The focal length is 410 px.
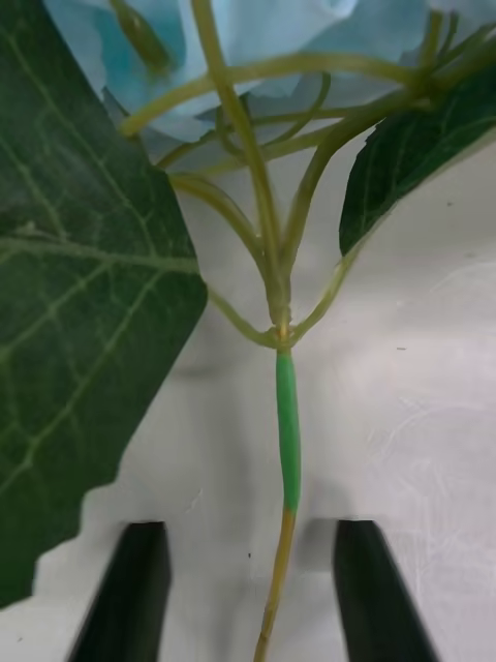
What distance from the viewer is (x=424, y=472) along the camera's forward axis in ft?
0.320

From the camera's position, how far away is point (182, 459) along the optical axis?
0.097 meters

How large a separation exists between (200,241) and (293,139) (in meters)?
0.032

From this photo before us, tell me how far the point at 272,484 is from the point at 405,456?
3.3 centimetres

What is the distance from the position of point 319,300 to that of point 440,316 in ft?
0.094

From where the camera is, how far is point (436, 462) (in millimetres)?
97

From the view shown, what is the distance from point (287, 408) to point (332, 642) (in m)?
0.062

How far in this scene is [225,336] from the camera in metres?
0.095

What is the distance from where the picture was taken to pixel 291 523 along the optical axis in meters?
0.098

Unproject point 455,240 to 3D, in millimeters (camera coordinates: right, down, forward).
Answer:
(49, -21, 93)

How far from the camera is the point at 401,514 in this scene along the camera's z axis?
98 mm

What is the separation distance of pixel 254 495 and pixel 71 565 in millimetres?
49

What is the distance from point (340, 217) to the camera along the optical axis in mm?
93

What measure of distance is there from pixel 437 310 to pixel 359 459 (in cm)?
4.0

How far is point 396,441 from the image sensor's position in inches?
3.81

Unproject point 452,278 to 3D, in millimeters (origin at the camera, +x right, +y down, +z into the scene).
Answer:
(49, -12, 94)

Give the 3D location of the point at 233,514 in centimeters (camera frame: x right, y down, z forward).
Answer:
(-0.2, 4.4, 9.8)

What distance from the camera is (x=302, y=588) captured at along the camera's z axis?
0.328 ft
